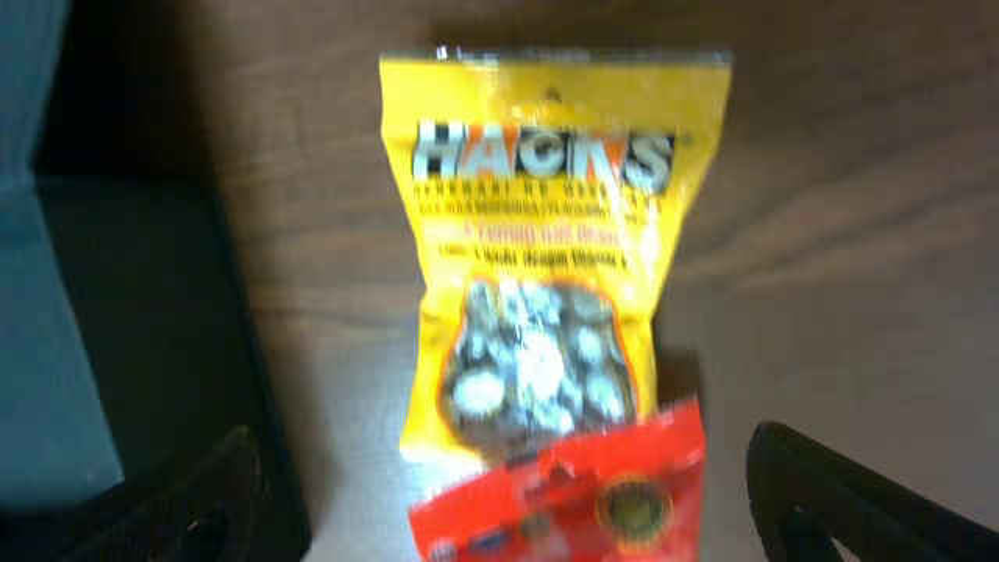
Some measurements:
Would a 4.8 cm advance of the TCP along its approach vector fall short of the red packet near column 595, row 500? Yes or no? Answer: Yes.
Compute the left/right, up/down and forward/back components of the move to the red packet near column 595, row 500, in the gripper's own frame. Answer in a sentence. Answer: The hand-frame displacement from the fingertips to the red packet near column 595, row 500 is 3.6 cm to the right, 7.7 cm down and 6.0 cm forward.
